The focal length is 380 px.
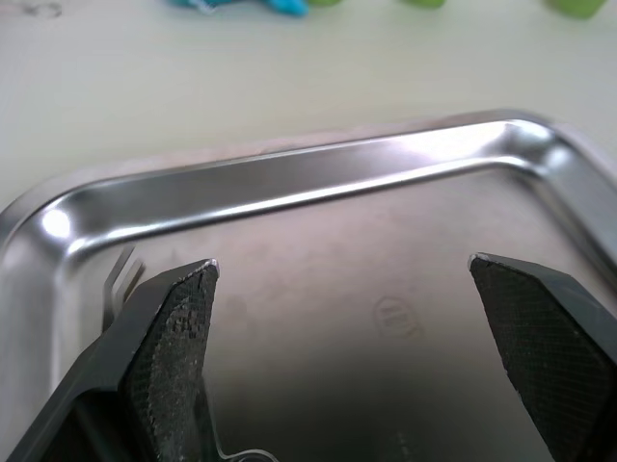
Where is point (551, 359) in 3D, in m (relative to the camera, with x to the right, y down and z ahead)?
(0.045, 0.024, 0.070)

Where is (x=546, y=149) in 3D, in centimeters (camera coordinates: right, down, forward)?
(15.0, -5.0, 23.7)

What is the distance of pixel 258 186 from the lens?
19.3cm

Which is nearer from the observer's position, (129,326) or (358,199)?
(129,326)

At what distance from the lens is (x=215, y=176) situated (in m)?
0.181

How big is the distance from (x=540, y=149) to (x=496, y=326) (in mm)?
192

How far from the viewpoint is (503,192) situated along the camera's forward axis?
0.758 feet

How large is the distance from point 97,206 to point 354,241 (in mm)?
120

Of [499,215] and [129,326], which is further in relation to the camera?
[499,215]

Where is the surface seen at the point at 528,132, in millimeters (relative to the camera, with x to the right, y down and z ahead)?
(140, -62, 239)

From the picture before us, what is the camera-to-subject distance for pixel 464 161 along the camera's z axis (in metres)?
0.237

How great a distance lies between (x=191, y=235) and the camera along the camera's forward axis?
7.19 inches

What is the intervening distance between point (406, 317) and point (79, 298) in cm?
13.6

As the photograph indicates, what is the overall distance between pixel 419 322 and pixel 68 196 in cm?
15.8

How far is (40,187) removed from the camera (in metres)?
0.156

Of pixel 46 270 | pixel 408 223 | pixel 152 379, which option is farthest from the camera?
pixel 408 223

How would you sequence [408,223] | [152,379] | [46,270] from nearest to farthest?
[152,379] → [46,270] → [408,223]

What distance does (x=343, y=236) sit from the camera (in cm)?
19.7

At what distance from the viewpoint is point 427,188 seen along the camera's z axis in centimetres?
22.7

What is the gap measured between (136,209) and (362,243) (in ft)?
0.359

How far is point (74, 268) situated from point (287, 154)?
0.358 ft

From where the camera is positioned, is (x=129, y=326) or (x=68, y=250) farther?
(x=68, y=250)

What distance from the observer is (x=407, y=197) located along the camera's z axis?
22.0 centimetres
